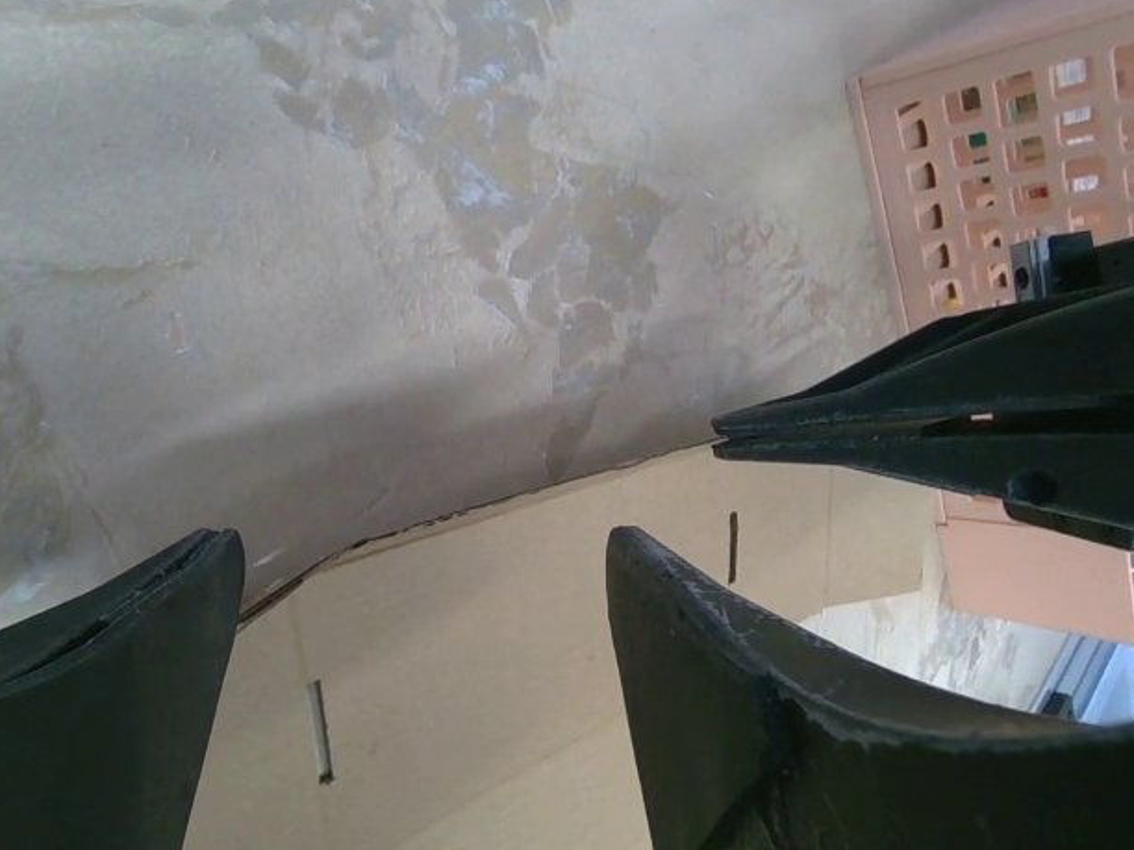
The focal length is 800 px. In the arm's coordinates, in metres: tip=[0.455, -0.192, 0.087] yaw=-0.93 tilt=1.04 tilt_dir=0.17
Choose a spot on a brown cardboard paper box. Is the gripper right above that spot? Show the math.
Brown cardboard paper box: at (441, 632)
Where the gripper would land: (264, 520)
Gap right in the picture ≈ 0.054 m
Gap up in the picture ≈ -0.034 m
Picture right, in the arm's axes = (cos(yaw), sin(yaw)) = (cos(-0.93), sin(-0.93)) = (0.598, -0.802)
Picture up, in the arm's axes = (-sin(yaw), cos(yaw)) = (0.802, 0.598)
Move = gap right · picture right + gap up · picture up = 0.054 · (0.598, -0.802) + (-0.034) · (0.802, 0.598) = (0.005, -0.064) m
New position = tip + move = (0.455, -0.192) + (0.005, -0.064) = (0.460, -0.256) m
Distance to move = √(0.005² + (-0.064)²) = 0.064 m
Lined up (within 0.02 m)? 0.064 ≥ 0.02, so no
